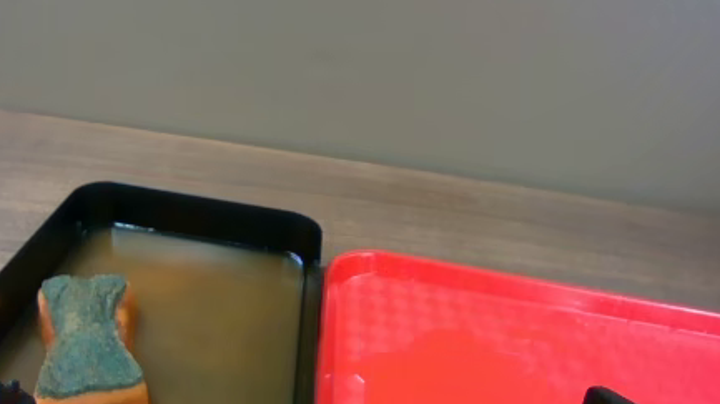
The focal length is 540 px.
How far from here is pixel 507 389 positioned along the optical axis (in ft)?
1.154

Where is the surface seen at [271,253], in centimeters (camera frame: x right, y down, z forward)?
(-7.0, 4.1, 42.2)

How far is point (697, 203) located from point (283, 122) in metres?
0.536

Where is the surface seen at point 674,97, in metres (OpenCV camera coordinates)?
(0.355, -0.118, 0.651)

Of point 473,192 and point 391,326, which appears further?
point 473,192

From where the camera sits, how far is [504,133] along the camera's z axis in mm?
651

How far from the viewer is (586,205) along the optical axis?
66.3cm

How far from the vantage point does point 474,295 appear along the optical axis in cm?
43.6

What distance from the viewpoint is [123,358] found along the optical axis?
0.265 metres

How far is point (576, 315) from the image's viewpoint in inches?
17.52

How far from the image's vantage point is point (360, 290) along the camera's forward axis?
41.0cm

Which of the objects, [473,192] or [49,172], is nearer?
[49,172]

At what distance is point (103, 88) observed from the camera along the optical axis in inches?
22.55

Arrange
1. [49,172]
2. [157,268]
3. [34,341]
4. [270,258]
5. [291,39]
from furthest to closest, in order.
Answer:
[291,39] → [49,172] → [270,258] → [157,268] → [34,341]

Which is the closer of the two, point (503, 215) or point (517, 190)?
point (503, 215)

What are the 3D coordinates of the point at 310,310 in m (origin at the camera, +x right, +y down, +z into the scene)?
(-0.035, 0.075, 0.368)

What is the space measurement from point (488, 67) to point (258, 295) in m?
0.379

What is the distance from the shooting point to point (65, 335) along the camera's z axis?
0.268 meters

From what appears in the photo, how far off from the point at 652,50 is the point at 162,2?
1.721 ft

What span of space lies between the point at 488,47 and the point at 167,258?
0.406 meters

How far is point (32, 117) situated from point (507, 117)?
532 mm

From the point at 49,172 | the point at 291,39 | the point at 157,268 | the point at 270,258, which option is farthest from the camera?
the point at 291,39

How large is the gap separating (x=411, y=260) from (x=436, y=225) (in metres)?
0.110
